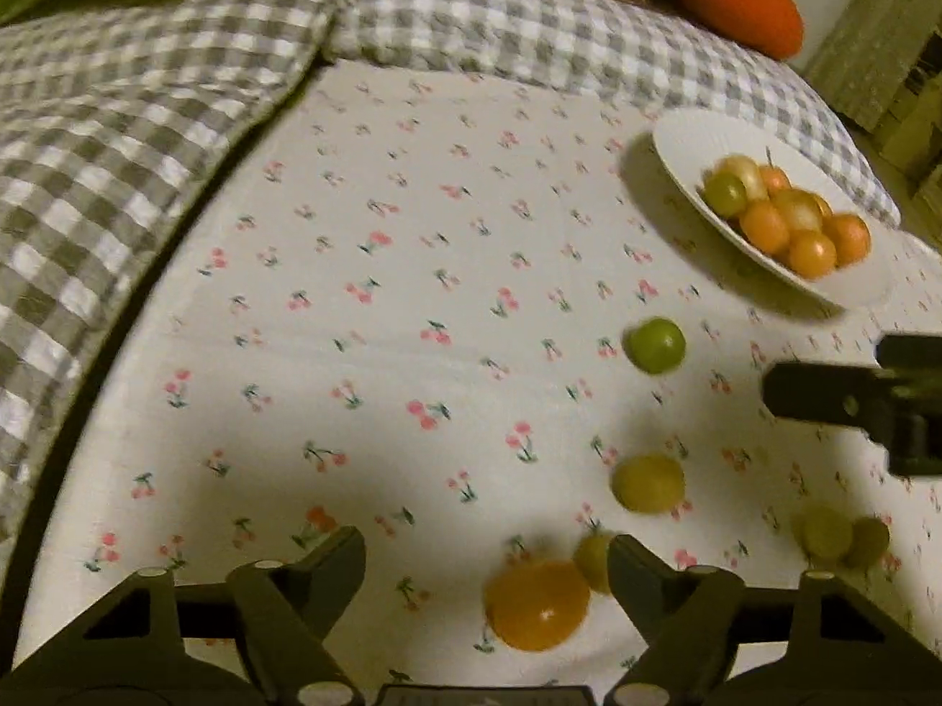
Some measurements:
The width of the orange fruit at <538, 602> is 0.037m.
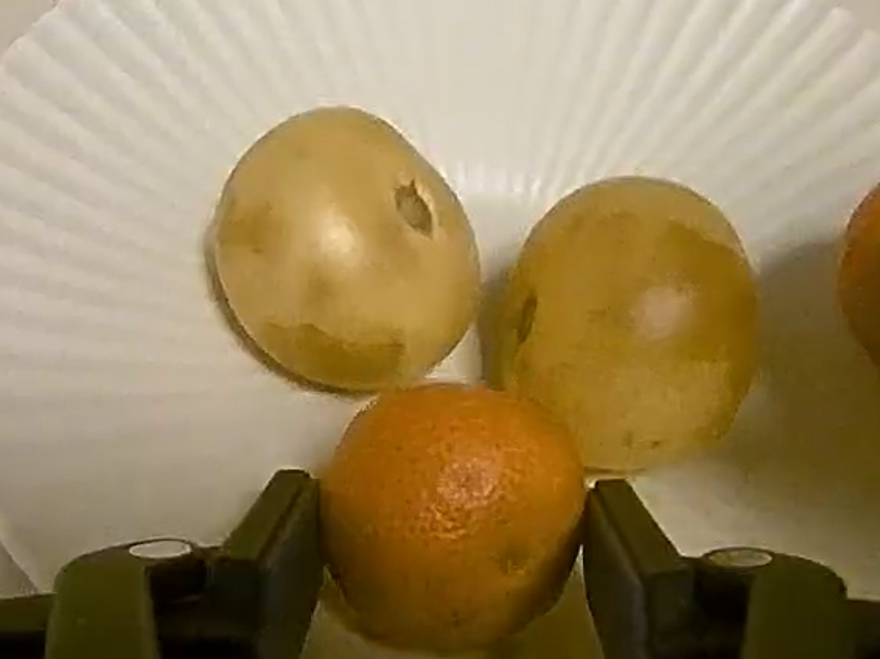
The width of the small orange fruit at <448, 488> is 0.031m.
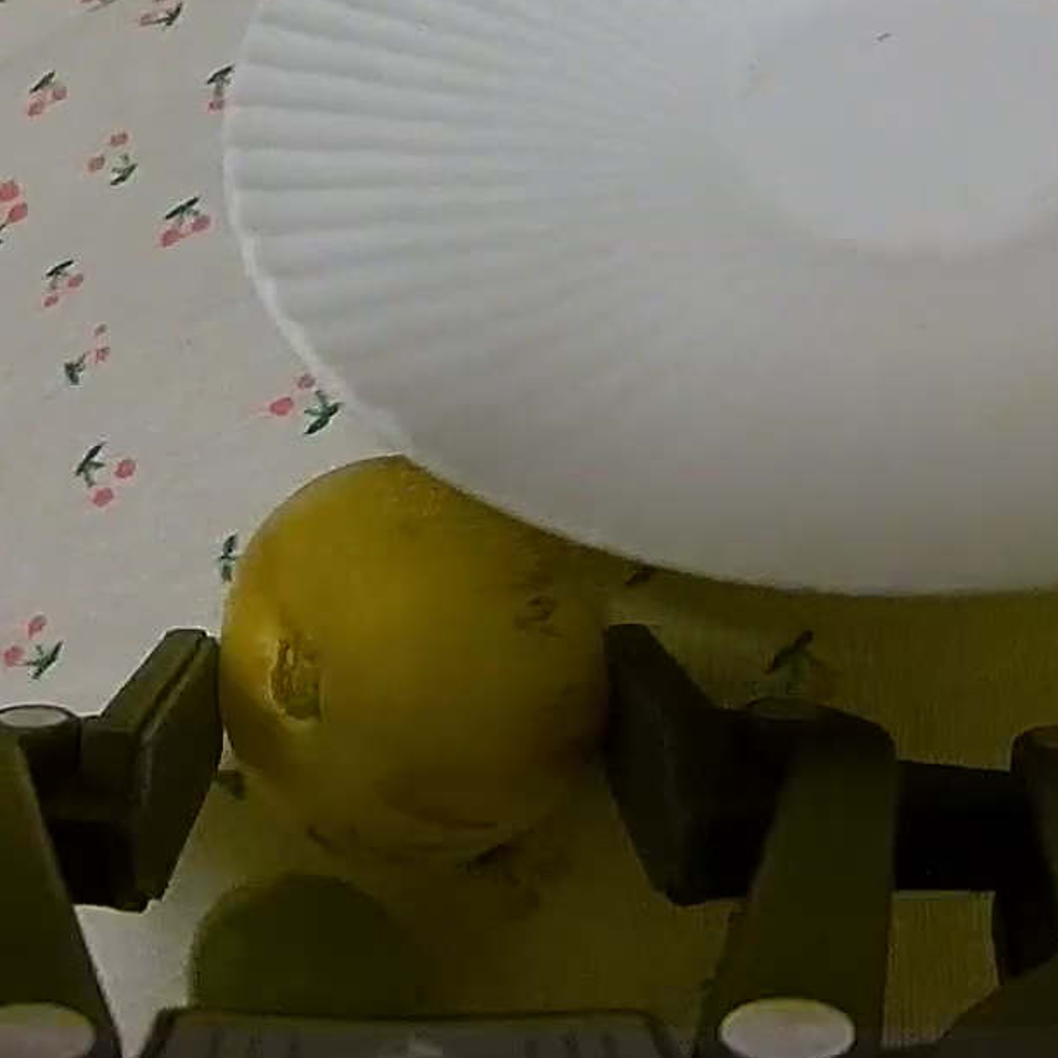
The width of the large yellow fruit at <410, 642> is 0.041m.
